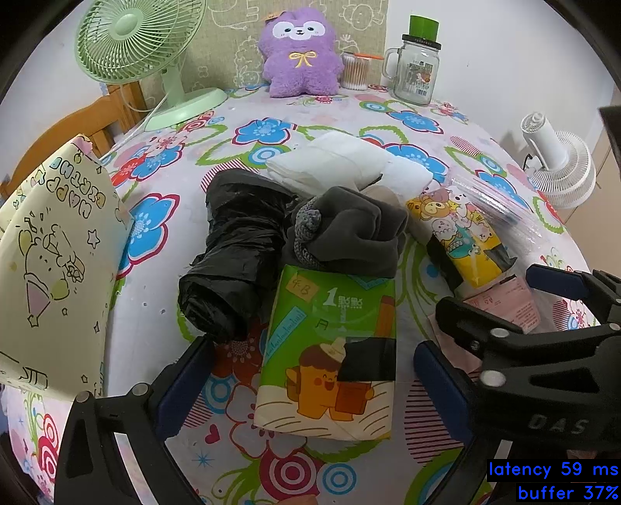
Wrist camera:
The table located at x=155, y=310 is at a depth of 4.7 inches.
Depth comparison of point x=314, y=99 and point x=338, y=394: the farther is point x=314, y=99.
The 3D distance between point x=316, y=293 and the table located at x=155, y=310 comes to 4.0 inches.
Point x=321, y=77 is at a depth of 11.6 inches.
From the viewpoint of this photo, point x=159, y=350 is 4.2 inches away.
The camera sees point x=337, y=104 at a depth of 11.6 inches.
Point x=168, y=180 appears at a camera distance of 7.6 inches.
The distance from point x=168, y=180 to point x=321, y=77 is 11.5 inches.
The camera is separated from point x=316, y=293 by 3.9 inches.
